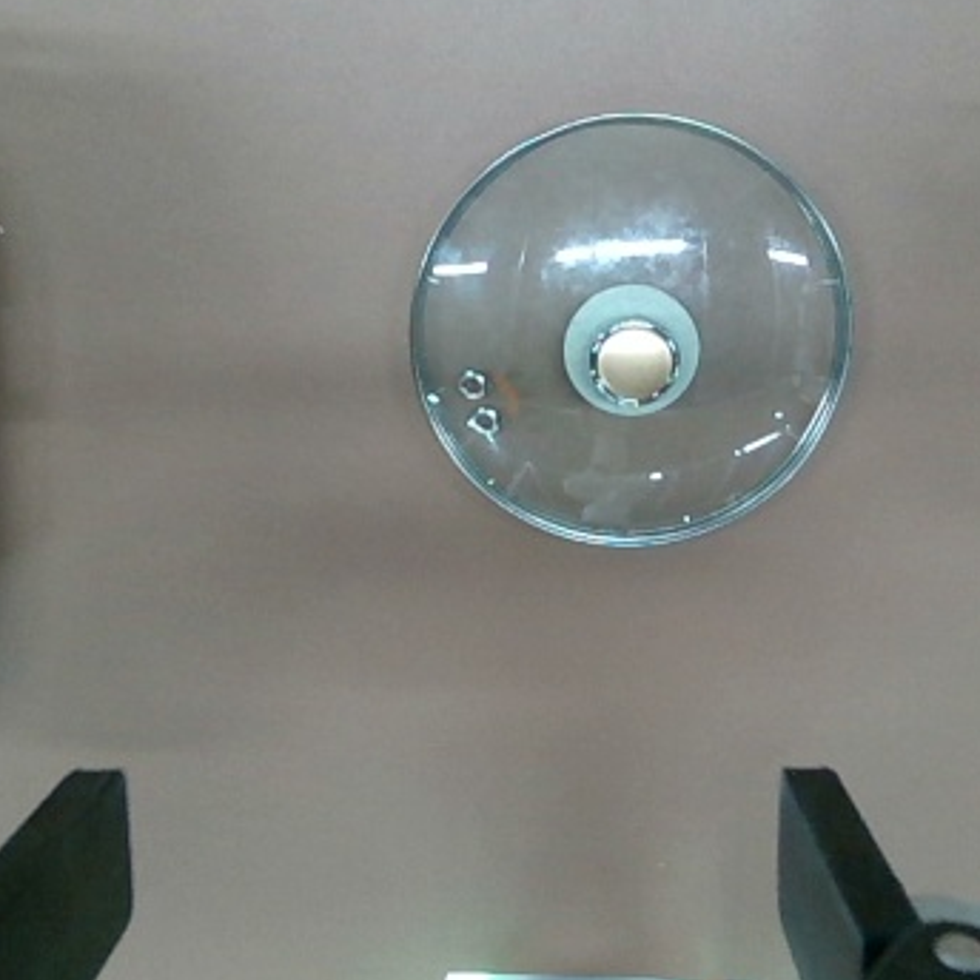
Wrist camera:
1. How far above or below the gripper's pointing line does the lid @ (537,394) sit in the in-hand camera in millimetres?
up by 14
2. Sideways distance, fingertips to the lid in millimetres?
right by 15
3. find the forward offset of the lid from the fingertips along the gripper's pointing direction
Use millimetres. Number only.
445
